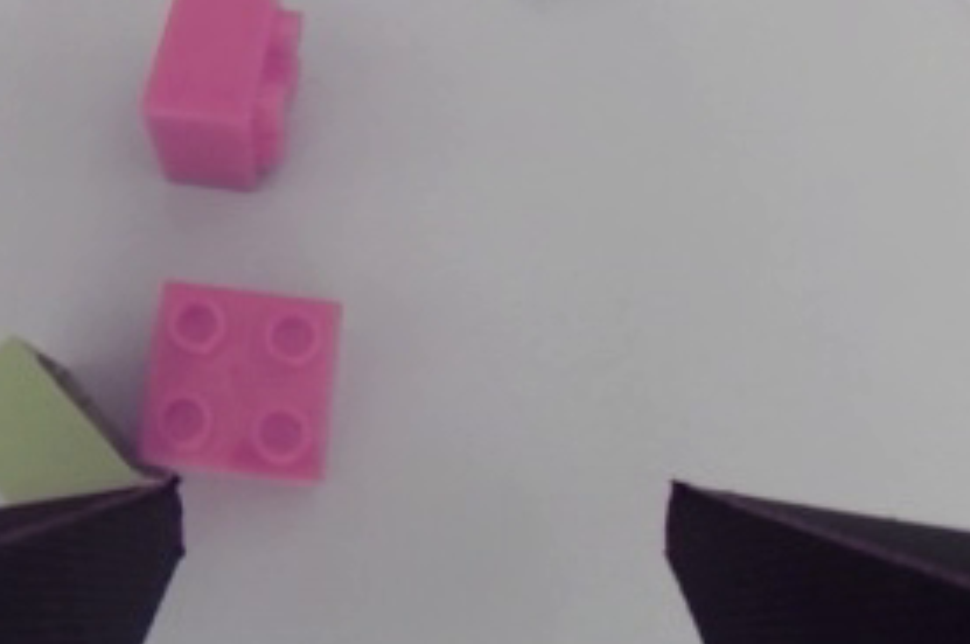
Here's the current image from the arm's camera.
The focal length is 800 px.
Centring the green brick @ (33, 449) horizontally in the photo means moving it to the right.
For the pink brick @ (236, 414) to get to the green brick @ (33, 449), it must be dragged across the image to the left.
